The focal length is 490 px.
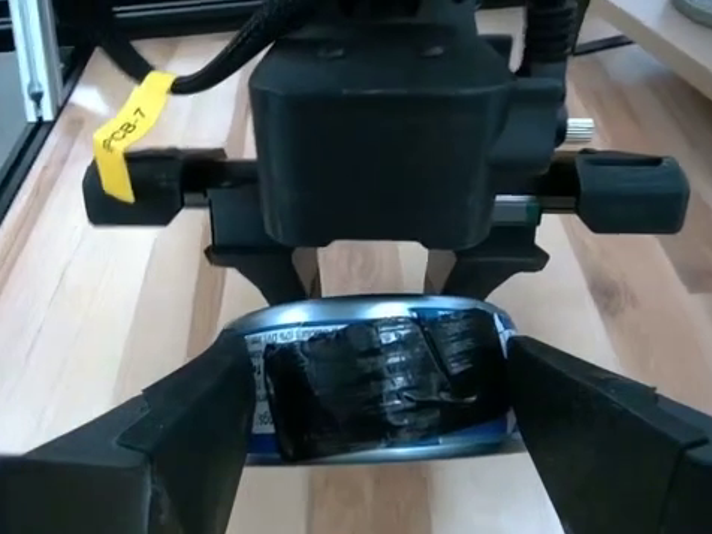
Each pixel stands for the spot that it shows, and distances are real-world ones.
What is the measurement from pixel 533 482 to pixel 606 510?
11.1 cm

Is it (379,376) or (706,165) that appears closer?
(379,376)

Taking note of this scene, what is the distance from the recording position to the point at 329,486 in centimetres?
17.1

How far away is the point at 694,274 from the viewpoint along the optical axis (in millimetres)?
225

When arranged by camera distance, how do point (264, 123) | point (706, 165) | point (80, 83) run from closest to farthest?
1. point (264, 123)
2. point (706, 165)
3. point (80, 83)

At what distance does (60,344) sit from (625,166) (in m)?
0.22

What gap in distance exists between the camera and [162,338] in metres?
0.21

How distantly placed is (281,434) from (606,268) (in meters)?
0.19

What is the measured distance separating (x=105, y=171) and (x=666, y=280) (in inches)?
9.13

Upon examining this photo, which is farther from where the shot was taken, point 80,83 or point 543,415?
point 80,83

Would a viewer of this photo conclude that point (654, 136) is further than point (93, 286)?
Yes

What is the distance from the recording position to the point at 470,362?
0.10 meters

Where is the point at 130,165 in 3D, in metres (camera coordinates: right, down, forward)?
(-0.060, -0.027, 0.127)

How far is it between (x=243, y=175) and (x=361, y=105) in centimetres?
6.8

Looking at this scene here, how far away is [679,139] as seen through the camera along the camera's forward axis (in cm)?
28.0

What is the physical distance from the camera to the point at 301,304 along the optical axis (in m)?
0.10

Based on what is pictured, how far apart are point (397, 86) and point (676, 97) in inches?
12.02

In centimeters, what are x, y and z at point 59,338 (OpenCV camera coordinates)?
(-13.0, 3.2, 20.7)

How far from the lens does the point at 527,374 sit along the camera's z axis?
94 millimetres

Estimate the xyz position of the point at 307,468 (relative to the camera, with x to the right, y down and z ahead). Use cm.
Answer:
(-1.8, 7.4, 17.5)

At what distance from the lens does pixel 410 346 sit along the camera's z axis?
9.7cm

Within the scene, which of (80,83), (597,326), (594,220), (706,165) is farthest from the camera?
(80,83)

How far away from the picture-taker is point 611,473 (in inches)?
2.80
